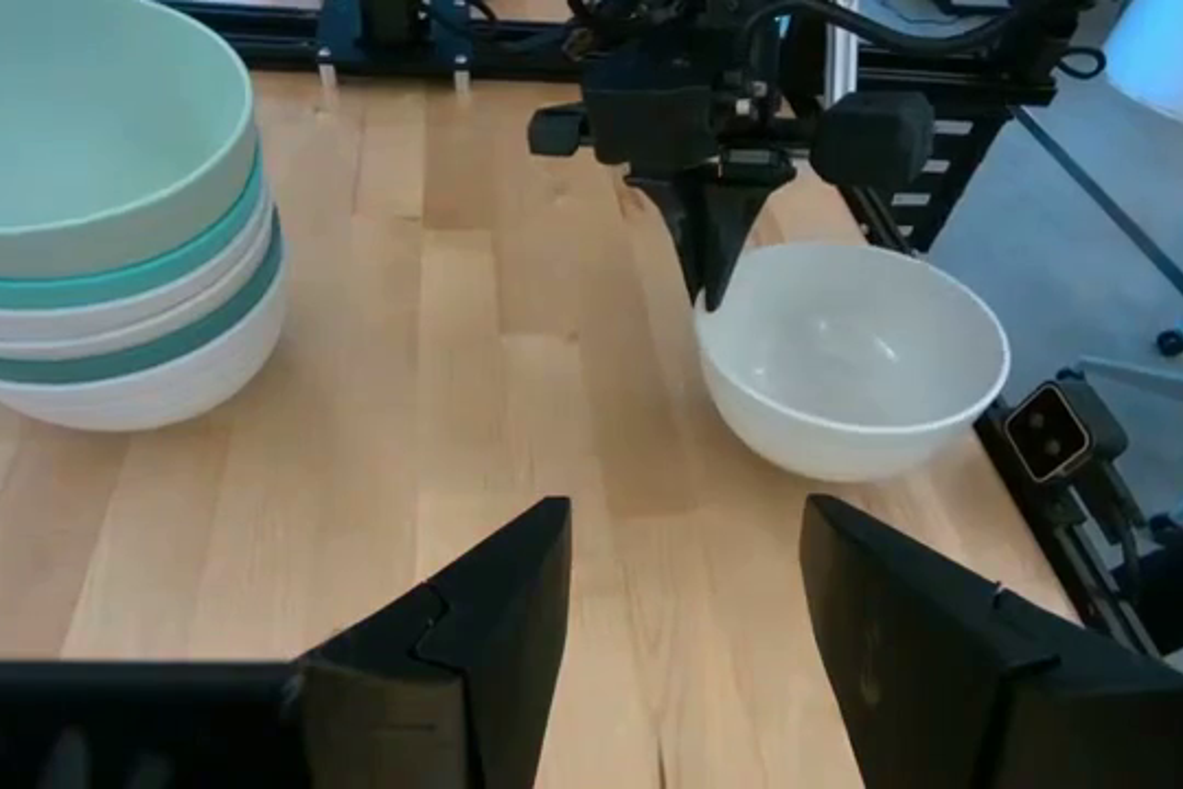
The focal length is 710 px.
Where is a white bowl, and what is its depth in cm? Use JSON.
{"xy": [855, 360], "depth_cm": 39.4}
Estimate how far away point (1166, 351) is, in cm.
187.5
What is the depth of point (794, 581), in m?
0.351
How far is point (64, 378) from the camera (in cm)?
27.5
